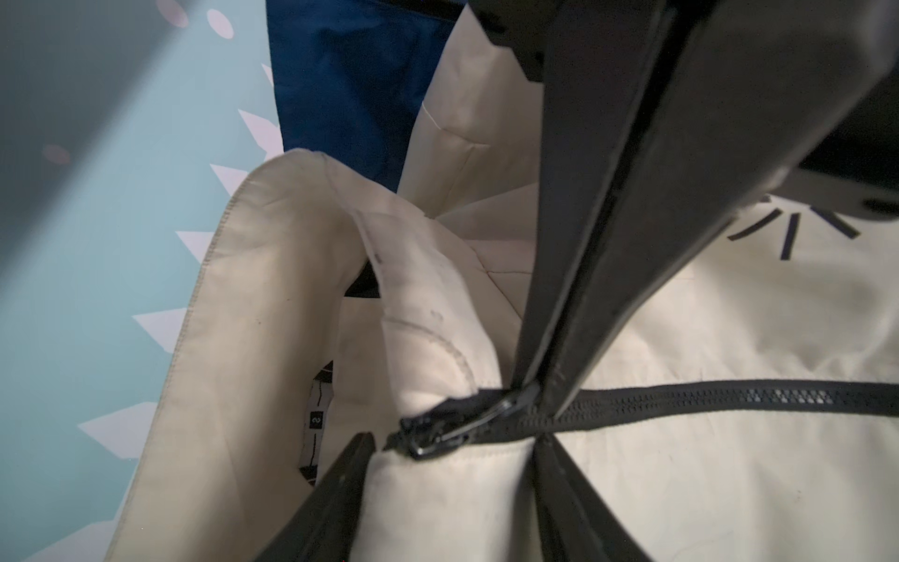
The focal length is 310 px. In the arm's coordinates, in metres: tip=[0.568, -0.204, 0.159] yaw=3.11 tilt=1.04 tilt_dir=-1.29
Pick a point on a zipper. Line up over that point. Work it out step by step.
Zipper: at (497, 416)
Going straight down, the gripper lands at: (453, 451)
Offset right in the picture ≈ 0.020 m
Offset up in the picture ≈ 0.008 m
Picture right, in the arm's axes = (cos(yaw), sin(yaw)) = (cos(3.11), sin(3.11)) = (-1.000, 0.032)
Picture up, in the arm's axes = (-sin(yaw), cos(yaw)) = (-0.032, -1.000)
Move = offset right × picture right + offset up × picture up = 0.020 × (-1.000, 0.032) + 0.008 × (-0.032, -1.000) = (-0.020, -0.007) m
Goal = tip + move = (0.568, -0.204) + (-0.020, -0.007) = (0.548, -0.211) m
Length of the move = √((-0.020)² + (-0.007)²) = 0.021 m
Lined up before the move (within 0.02 m)? 0.021 ≥ 0.02, so no
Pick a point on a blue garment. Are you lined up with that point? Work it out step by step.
Blue garment: at (354, 51)
Going straight down, the gripper lands at: (453, 451)
Offset right in the picture ≈ -0.048 m
Offset up in the picture ≈ 0.187 m
Picture right, in the arm's axes = (cos(yaw), sin(yaw)) = (cos(3.11), sin(3.11)) = (-1.000, 0.032)
Picture up, in the arm's axes = (-sin(yaw), cos(yaw)) = (-0.032, -1.000)
Move = offset right × picture right + offset up × picture up = -0.048 × (-1.000, 0.032) + 0.187 × (-0.032, -1.000) = (0.042, -0.189) m
Goal = tip + move = (0.568, -0.204) + (0.042, -0.189) = (0.610, -0.393) m
Length of the move = √(0.042² + (-0.189)²) = 0.194 m
Lined up (within 0.02 m)? 0.194 ≥ 0.02, so no
